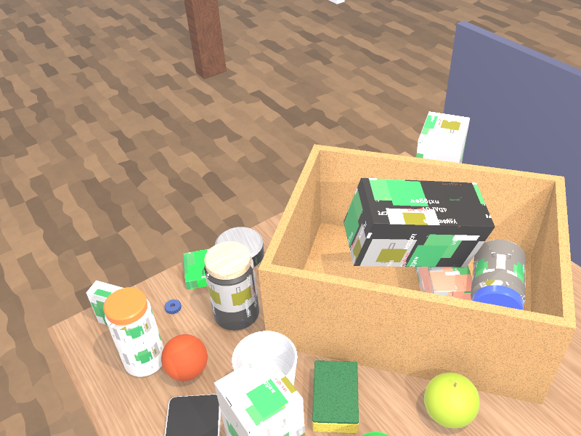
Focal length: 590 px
Distance from camera to the jar @ (500, 275): does it exceed 1.9 meters? Return a boolean.
Answer: false
How far is the box @ (416, 223) from where the picture was taken (m)? Digits only.
Answer: 0.795
distance camera the spot at (374, 320)
Answer in m. Digits only.
Answer: 0.798
How far is the spot at (416, 400) from where the picture was taken (m)? Digits only.
Answer: 0.830
Answer this for the image: the spot at (83, 346) closer to the camera than the spot at (236, 166)? Return a boolean.
Answer: true
depth of the spot at (326, 208)
Answer in m. Digits only.
Answer: 1.081
Estimate the camera's range to the spot at (284, 189). Answer in m. Digits only.
Answer: 2.270
